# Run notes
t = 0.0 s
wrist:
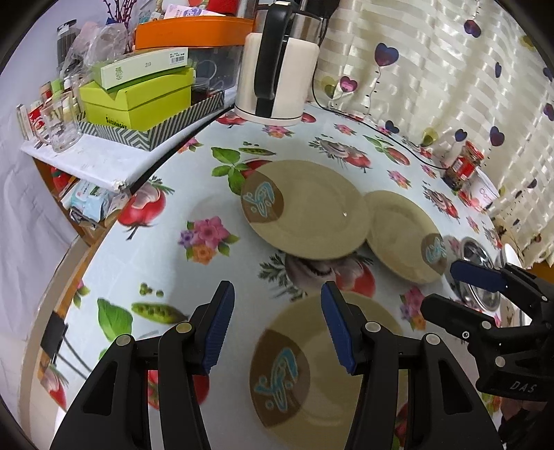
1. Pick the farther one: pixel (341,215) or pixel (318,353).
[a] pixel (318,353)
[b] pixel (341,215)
[b] pixel (341,215)
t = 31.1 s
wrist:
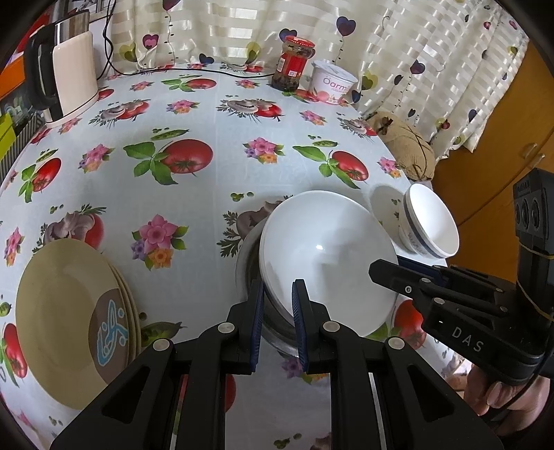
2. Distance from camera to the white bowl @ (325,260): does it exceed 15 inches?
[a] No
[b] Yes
[a] No
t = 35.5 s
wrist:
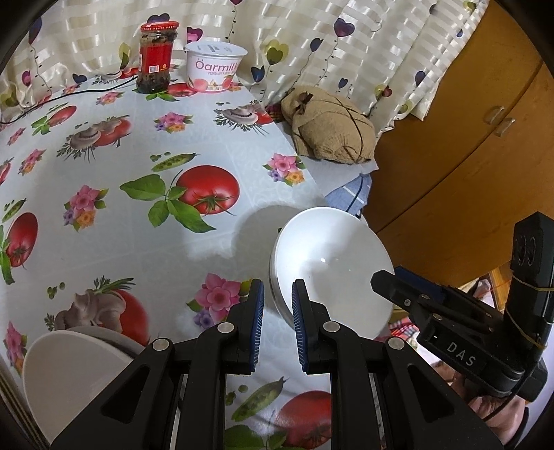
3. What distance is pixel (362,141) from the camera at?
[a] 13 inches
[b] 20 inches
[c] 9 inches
[b] 20 inches
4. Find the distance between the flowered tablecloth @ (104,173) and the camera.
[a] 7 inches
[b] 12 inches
[a] 7 inches
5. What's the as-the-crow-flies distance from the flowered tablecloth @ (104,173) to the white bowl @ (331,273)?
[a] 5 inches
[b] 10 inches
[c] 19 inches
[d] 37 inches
[b] 10 inches
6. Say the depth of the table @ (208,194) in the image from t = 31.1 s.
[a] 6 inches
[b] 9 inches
[b] 9 inches
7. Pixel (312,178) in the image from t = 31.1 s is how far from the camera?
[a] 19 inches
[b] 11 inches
[b] 11 inches
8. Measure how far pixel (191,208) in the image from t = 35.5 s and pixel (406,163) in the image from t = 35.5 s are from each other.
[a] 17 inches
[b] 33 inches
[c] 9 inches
[b] 33 inches
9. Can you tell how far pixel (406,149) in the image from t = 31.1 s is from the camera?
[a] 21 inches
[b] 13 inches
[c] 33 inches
[a] 21 inches
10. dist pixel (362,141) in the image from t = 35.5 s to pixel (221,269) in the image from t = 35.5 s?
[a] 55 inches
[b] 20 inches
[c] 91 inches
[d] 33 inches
[b] 20 inches
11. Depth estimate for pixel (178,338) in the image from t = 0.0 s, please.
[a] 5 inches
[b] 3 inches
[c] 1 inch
[b] 3 inches
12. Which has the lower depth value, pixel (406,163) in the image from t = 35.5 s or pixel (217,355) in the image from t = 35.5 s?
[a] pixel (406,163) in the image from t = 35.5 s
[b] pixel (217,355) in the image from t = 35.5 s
[b] pixel (217,355) in the image from t = 35.5 s
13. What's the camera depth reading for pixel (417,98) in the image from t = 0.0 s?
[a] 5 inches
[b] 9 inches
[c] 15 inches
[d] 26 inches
[c] 15 inches
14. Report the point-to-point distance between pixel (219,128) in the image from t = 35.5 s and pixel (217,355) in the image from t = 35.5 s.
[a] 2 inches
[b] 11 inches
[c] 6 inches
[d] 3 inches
[b] 11 inches
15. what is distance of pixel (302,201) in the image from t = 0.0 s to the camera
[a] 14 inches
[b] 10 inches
[b] 10 inches
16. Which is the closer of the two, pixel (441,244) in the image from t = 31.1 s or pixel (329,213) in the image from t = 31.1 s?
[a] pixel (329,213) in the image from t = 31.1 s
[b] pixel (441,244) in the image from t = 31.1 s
[a] pixel (329,213) in the image from t = 31.1 s
